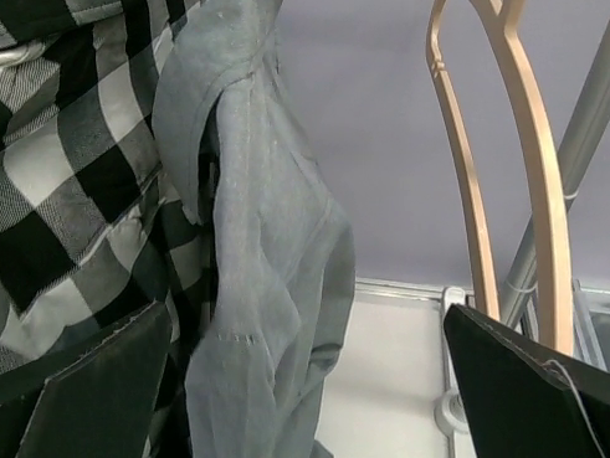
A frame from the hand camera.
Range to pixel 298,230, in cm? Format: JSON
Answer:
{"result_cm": 24.3}
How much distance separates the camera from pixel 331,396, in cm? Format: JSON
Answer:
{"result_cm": 57.7}
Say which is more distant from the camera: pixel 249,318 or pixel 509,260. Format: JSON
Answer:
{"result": "pixel 509,260"}
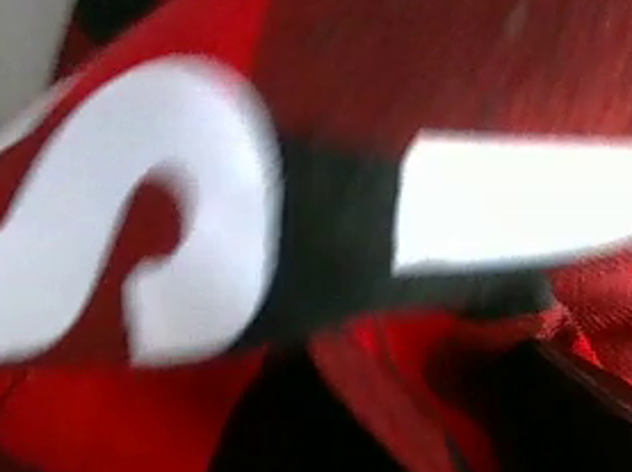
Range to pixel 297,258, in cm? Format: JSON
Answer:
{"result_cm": 7.1}
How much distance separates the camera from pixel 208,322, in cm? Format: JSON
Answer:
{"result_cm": 7.3}
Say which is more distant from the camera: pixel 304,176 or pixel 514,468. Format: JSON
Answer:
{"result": "pixel 514,468"}
